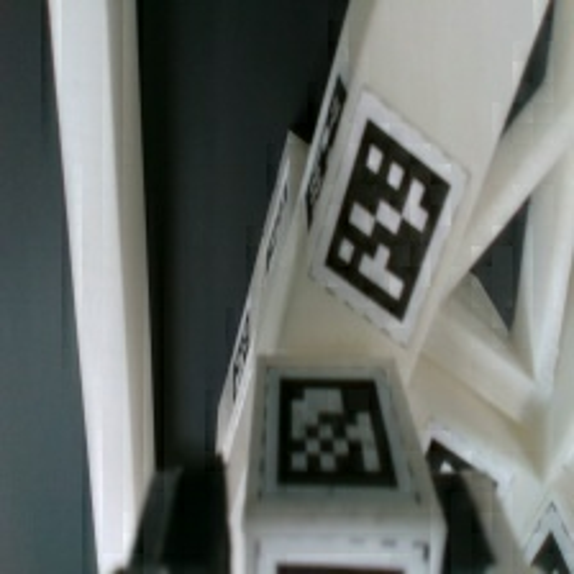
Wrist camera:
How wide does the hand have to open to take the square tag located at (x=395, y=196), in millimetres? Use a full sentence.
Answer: The square tag located at (x=395, y=196) has a width of 25 millimetres.
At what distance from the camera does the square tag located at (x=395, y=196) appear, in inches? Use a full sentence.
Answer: In camera coordinates, the square tag located at (x=395, y=196) has a depth of 3.3 inches.
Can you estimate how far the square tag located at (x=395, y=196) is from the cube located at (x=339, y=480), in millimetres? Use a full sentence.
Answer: The square tag located at (x=395, y=196) lies at a distance from the cube located at (x=339, y=480) of about 37 millimetres.
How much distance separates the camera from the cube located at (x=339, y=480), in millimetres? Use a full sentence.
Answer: Relative to the camera, the cube located at (x=339, y=480) sits at a depth of 61 millimetres.
